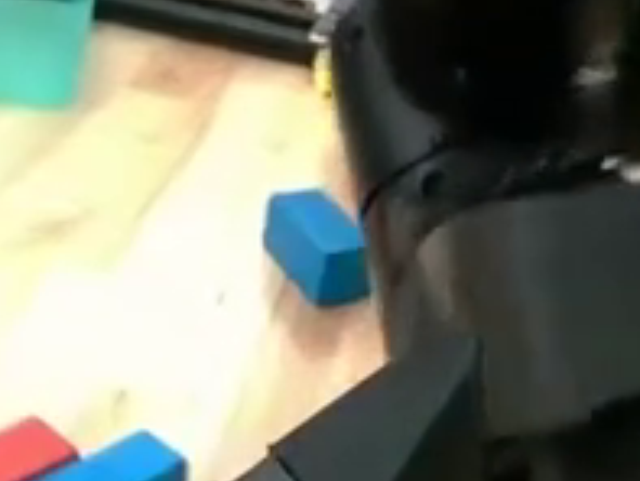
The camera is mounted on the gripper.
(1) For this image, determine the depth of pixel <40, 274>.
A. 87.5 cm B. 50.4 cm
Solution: B. 50.4 cm
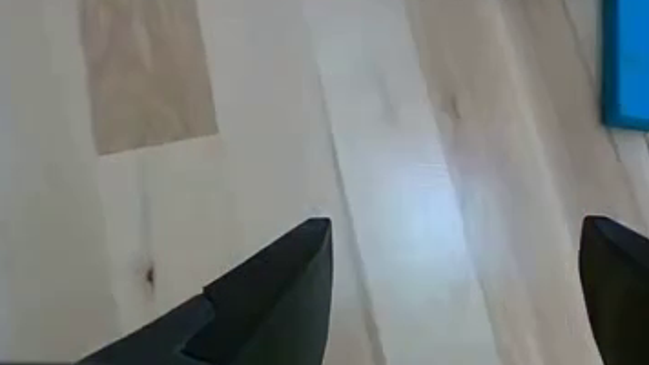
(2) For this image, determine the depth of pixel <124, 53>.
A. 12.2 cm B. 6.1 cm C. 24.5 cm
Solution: C. 24.5 cm
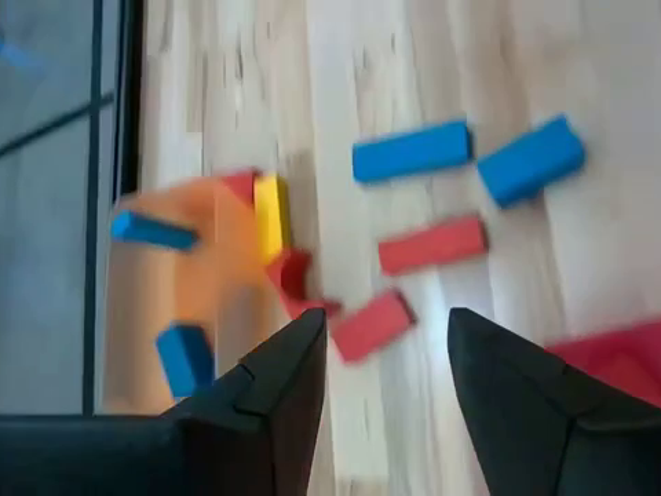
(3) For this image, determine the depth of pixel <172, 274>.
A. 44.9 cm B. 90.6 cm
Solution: A. 44.9 cm
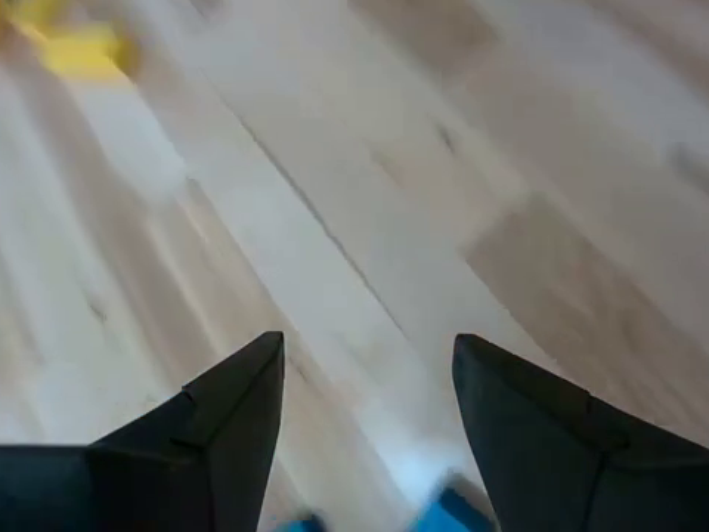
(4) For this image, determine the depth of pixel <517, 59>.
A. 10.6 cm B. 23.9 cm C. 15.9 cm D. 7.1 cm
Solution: B. 23.9 cm
